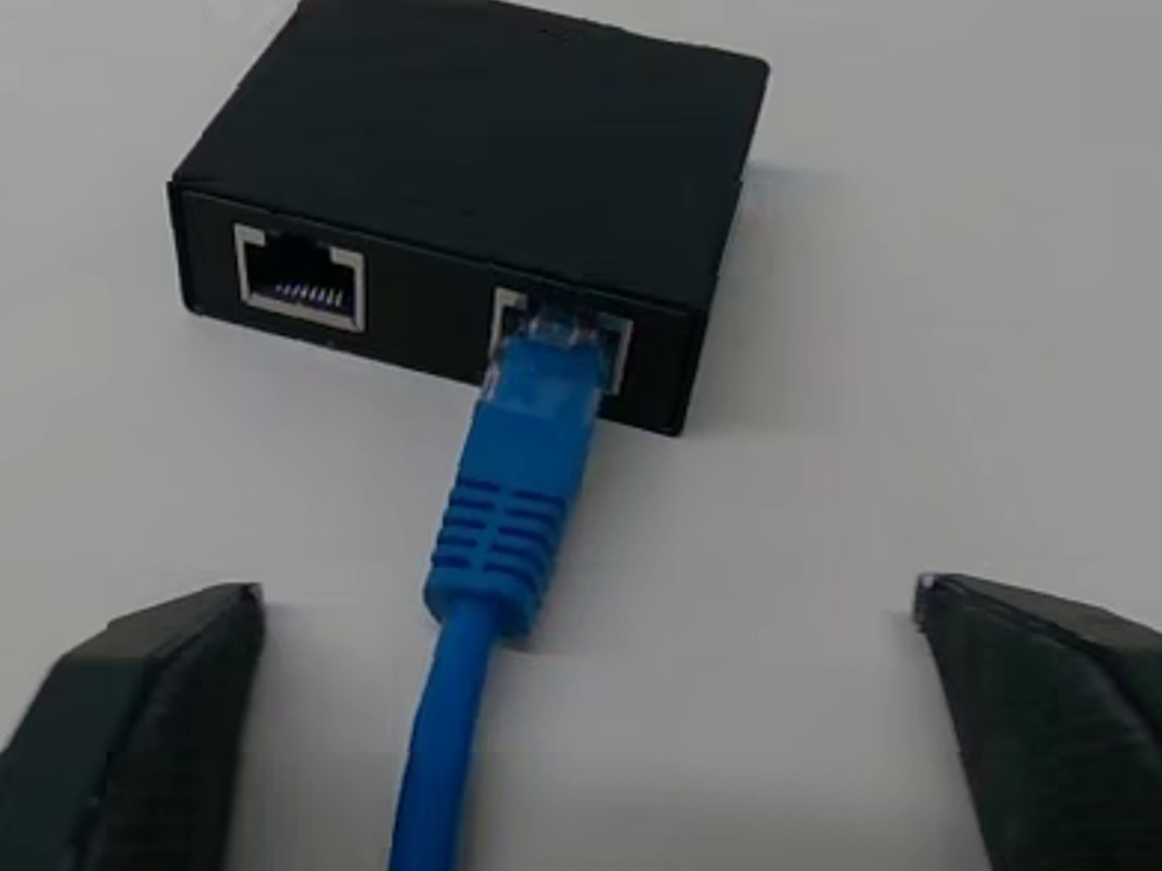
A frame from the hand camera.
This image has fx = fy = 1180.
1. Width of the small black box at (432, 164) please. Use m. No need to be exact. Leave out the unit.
0.06
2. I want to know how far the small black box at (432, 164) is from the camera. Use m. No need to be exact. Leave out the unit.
0.12
